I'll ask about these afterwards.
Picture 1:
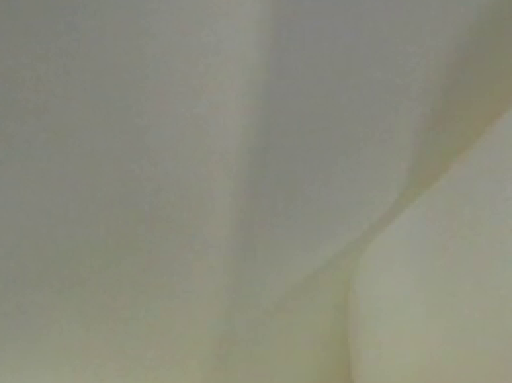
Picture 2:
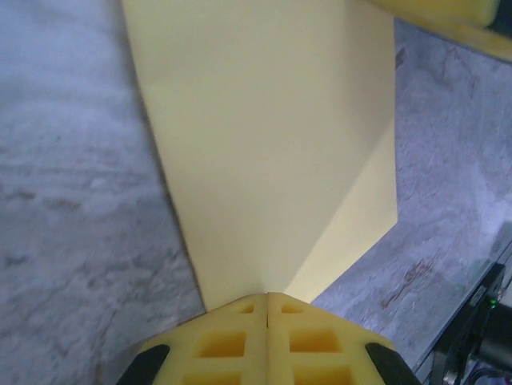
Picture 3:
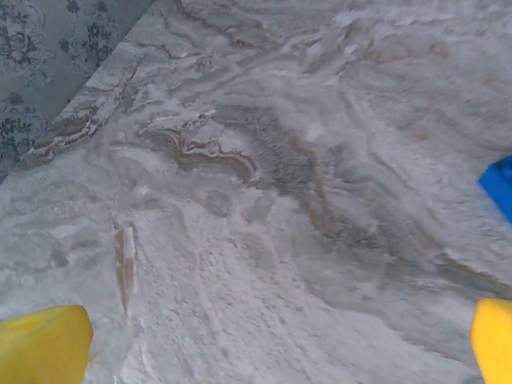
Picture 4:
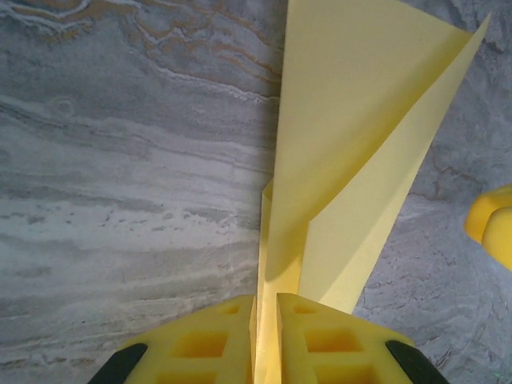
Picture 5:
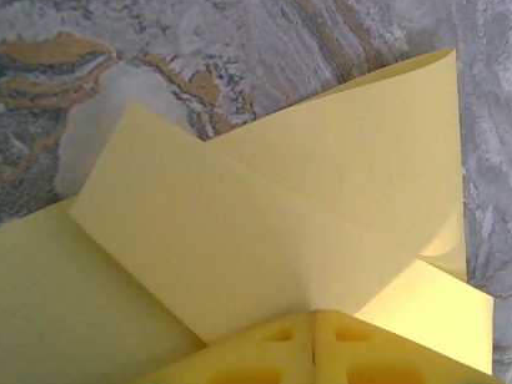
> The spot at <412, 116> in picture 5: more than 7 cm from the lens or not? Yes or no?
Yes.
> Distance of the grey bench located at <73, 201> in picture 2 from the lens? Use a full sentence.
The depth of the grey bench located at <73, 201> in picture 2 is 5.4 cm.
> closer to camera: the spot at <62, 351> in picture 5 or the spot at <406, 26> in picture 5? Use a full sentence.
In the comparison between the spot at <62, 351> in picture 5 and the spot at <406, 26> in picture 5, the closer to the camera is the spot at <62, 351> in picture 5.
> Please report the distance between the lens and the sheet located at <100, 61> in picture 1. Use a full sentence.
The camera sees the sheet located at <100, 61> in picture 1 at a depth of 9.3 cm.
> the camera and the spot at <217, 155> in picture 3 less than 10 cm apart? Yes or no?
No.
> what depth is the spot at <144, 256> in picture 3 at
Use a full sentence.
The z-distance from the camera to the spot at <144, 256> in picture 3 is 22.5 cm.
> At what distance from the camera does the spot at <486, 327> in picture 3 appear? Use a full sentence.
The spot at <486, 327> in picture 3 lies at roughly 8.6 cm from the camera.
